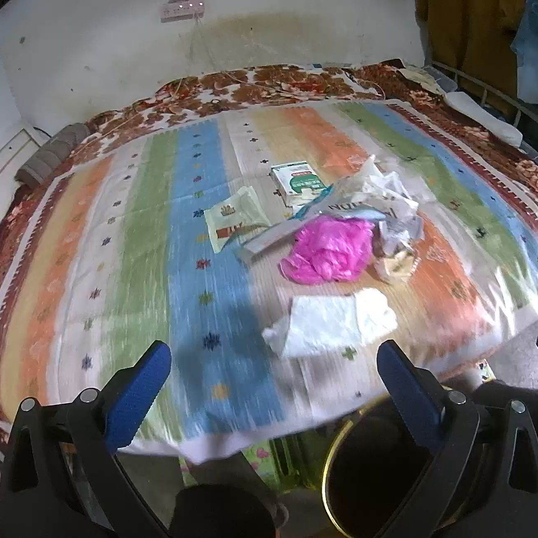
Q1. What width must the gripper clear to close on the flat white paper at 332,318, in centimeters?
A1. Approx. 6.3 cm

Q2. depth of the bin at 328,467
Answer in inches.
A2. Approx. 9.1 in

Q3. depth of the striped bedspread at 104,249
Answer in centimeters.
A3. Approx. 38.8 cm

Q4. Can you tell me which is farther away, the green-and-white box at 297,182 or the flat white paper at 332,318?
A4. The green-and-white box

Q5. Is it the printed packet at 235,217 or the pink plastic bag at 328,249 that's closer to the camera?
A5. The pink plastic bag

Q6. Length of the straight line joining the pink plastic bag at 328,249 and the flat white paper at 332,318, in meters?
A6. Approx. 0.074 m

